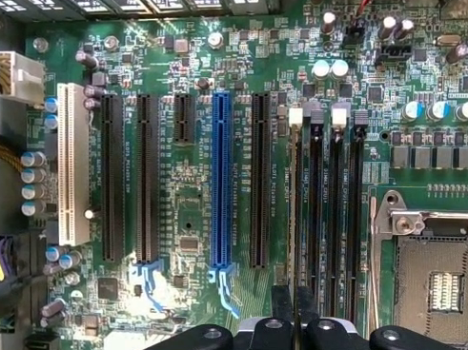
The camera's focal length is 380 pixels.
The distance from the white end latch at <296, 118> to the point at <179, 31> is 8.1 centimeters.
The camera sees the white end latch at <296, 118> at a depth of 17.9 centimeters.
The distance of the point at <447, 318> from the open CPU socket at <449, 287> is about 1.6 centimeters.
Between the point at <135, 21> and the open CPU socket at <449, 287>, the one that lies farther from the camera is the point at <135, 21>.
A straight line from the point at <143, 100> to the point at <105, 244> would be 7.8 centimeters long.
In this image, the depth of the point at <105, 244> is roughly 20.2 centimeters.
